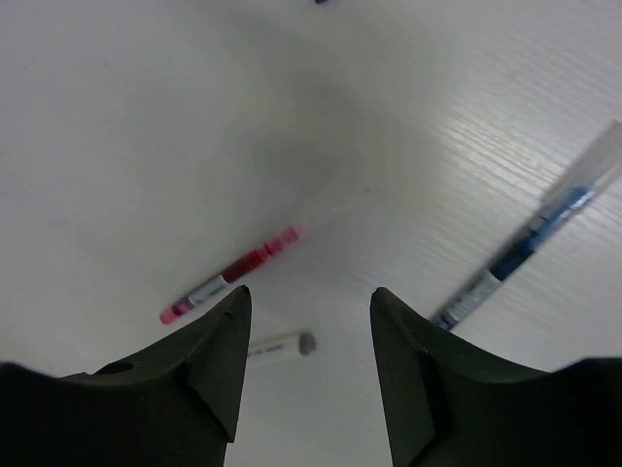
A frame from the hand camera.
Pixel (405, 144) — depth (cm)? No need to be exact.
18 cm.

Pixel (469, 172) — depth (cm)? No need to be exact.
18 cm.

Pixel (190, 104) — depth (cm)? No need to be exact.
20 cm.

